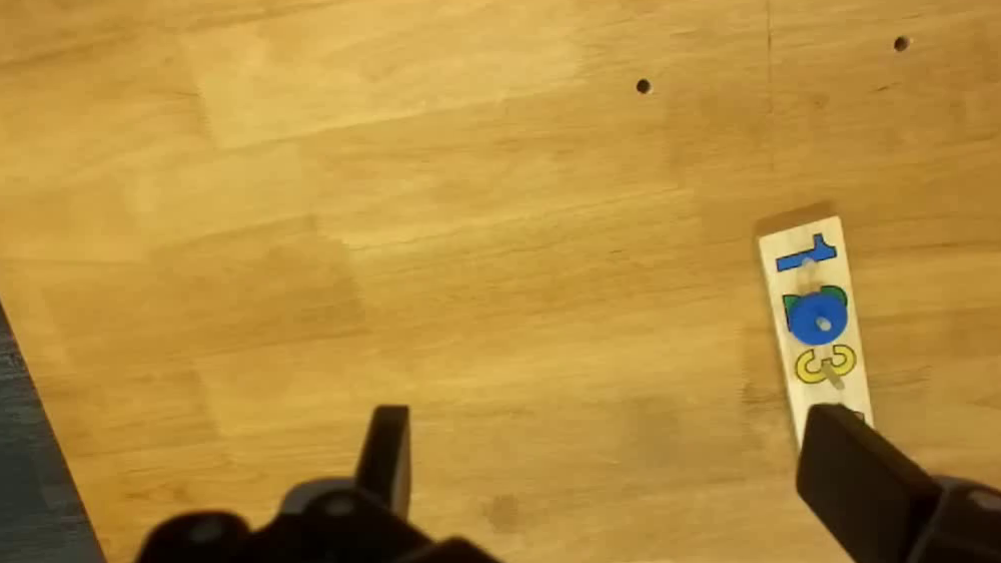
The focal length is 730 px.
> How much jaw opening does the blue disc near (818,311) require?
About 3.9 cm.
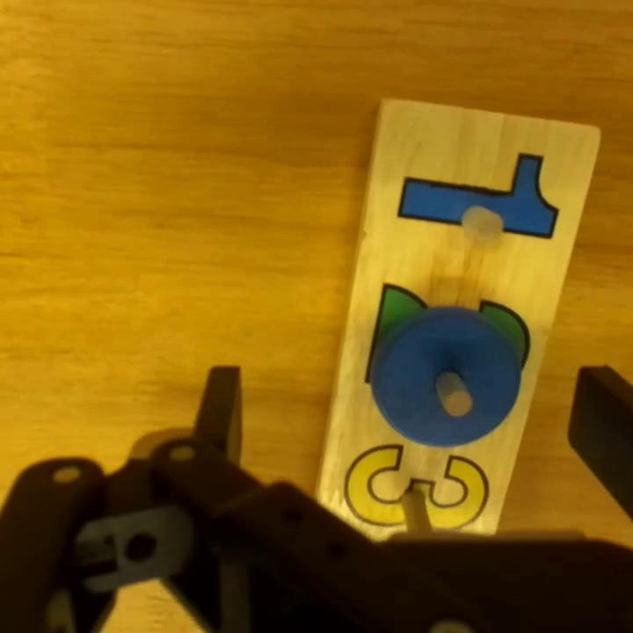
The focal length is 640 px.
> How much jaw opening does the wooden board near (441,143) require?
About 5.5 cm.
